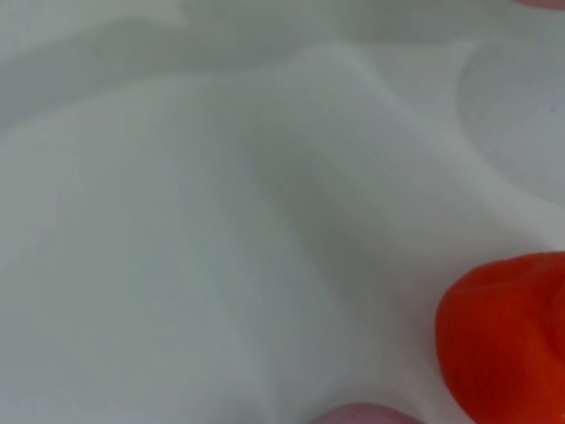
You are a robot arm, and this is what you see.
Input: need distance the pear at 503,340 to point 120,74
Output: ~10 inches
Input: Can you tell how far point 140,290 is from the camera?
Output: ~10 inches
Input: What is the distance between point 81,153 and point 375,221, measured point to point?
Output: ~7 inches
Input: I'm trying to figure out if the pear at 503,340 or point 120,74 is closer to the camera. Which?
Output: the pear at 503,340
